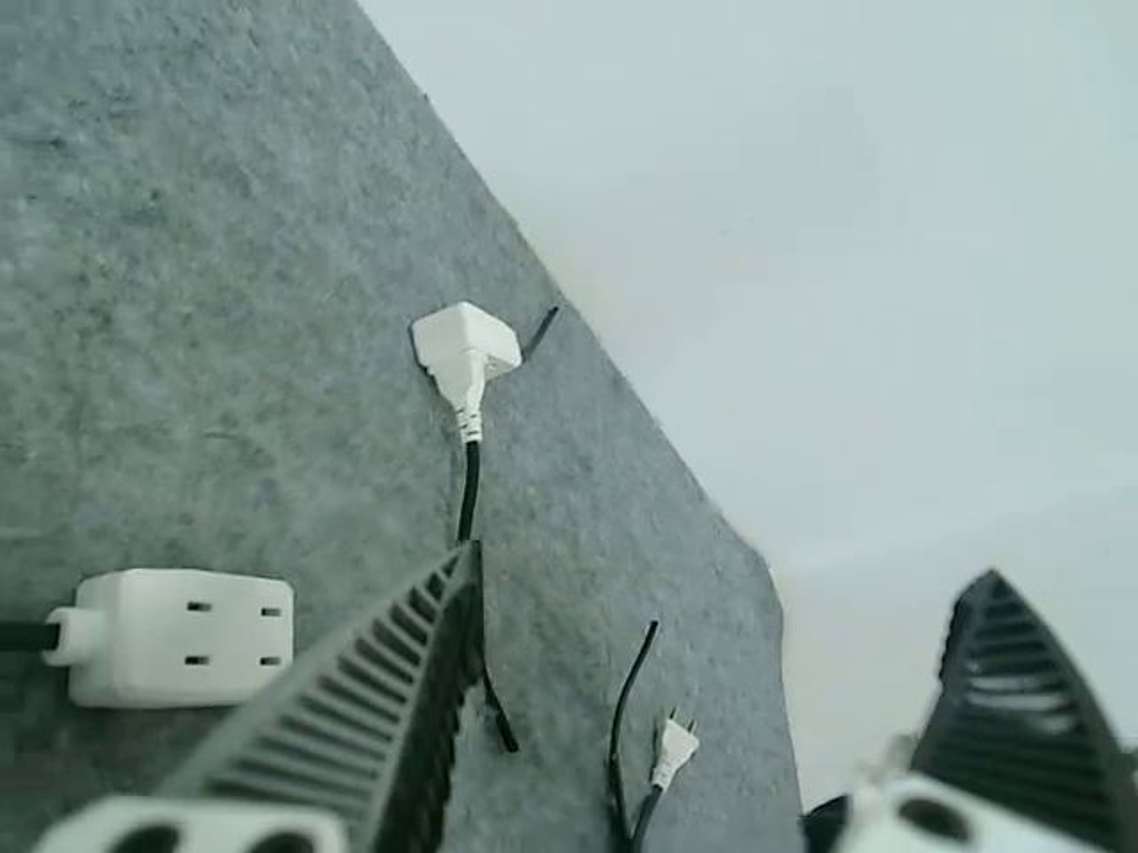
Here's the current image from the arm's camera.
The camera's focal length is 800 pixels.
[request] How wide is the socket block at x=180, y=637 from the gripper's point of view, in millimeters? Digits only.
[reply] 29
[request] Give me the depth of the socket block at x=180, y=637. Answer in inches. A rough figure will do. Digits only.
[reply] 7
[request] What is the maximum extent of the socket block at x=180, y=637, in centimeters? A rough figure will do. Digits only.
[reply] 5
